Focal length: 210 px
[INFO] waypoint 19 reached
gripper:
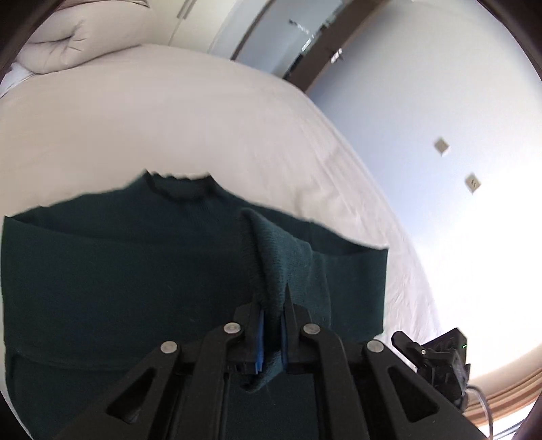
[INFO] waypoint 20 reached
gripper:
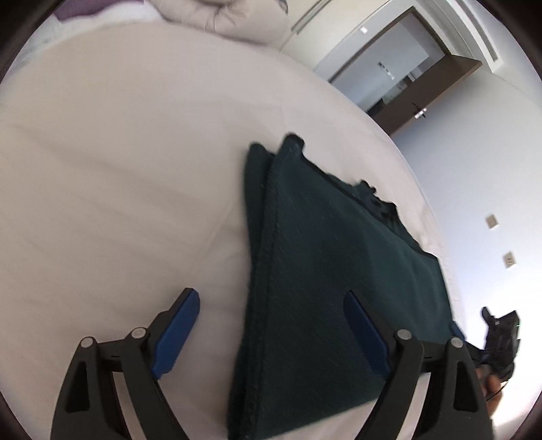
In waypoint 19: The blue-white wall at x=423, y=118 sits 93 cm from the camera.
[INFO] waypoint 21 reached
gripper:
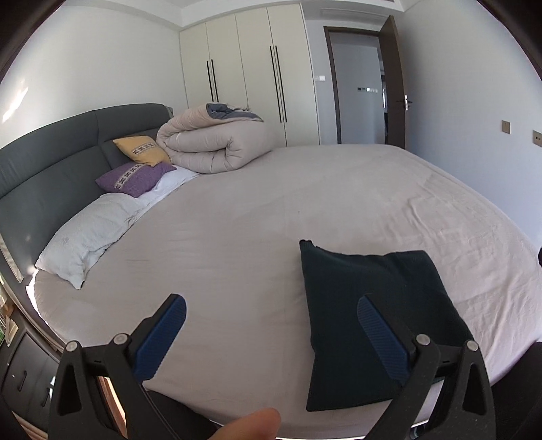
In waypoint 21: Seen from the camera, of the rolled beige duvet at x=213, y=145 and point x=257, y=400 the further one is the rolled beige duvet at x=213, y=145.
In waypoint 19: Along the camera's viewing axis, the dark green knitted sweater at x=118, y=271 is 14 cm out.
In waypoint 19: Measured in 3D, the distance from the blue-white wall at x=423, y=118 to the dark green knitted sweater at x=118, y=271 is 159 cm.
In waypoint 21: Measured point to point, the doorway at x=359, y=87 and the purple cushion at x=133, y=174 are 363 cm apart.
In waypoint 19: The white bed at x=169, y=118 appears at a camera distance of 30 cm.
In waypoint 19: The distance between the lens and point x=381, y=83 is 114 cm.
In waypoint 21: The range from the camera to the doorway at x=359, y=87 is 269 cm.
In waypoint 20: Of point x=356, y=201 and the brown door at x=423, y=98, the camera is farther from the brown door at x=423, y=98.
